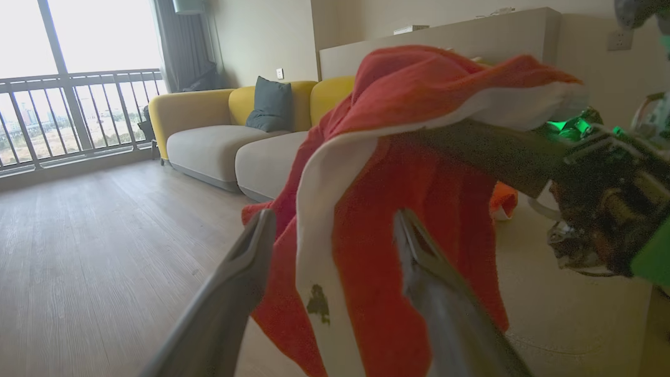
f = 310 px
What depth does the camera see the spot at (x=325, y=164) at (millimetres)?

118 mm

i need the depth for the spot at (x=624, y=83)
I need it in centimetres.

121.8 cm

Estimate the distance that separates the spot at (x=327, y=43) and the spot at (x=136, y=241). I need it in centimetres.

178.0 cm

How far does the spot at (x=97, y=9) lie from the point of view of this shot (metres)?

2.714 m

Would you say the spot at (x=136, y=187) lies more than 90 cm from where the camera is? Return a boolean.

True

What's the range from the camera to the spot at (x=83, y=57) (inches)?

107.4 in

